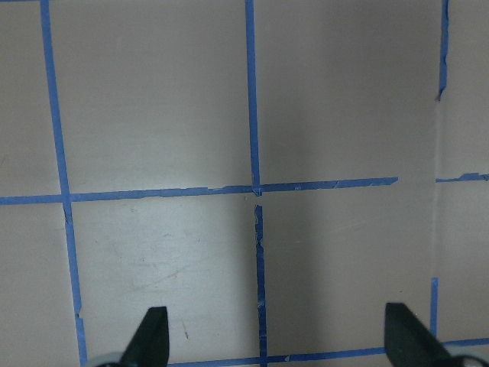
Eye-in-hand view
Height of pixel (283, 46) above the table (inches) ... 0.0
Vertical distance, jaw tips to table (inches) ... 11.9
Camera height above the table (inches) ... 17.8
